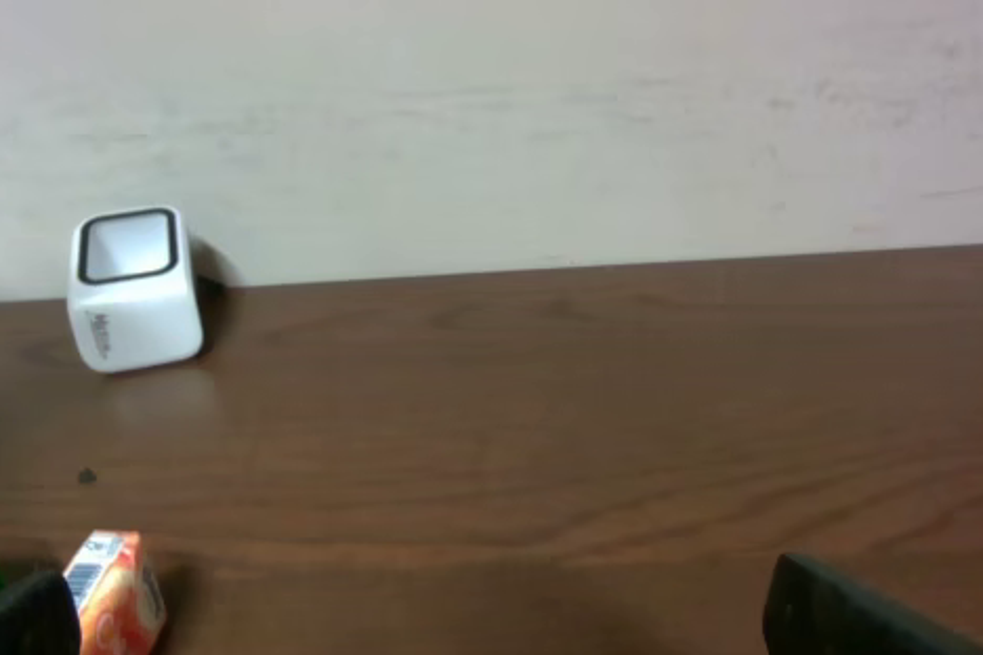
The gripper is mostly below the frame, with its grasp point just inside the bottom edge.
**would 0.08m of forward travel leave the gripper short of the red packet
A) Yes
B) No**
A) Yes

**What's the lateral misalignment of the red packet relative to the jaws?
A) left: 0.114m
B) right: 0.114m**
A) left: 0.114m

